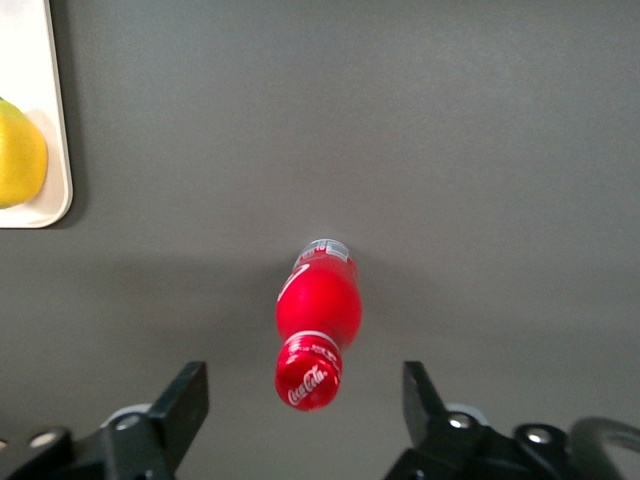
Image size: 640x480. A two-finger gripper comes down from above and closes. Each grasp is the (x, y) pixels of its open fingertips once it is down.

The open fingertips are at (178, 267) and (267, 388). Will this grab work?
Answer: No

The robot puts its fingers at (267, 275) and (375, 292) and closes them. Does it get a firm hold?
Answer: No

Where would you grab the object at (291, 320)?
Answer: [[262, 325], [368, 337]]

